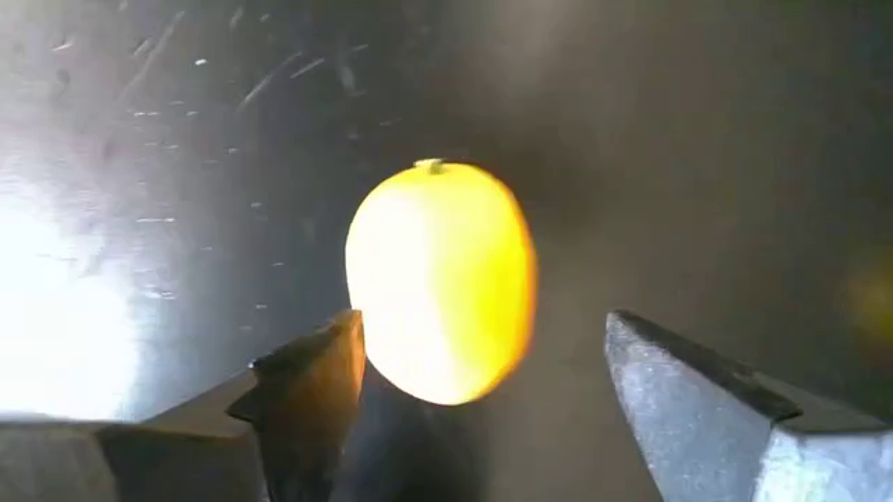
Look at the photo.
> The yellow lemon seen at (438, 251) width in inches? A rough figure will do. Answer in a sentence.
Width-wise, the yellow lemon seen at (438, 251) comes in at 2 inches.
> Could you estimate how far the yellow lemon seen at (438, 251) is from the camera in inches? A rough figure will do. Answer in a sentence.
The range from the camera to the yellow lemon seen at (438, 251) is 5 inches.
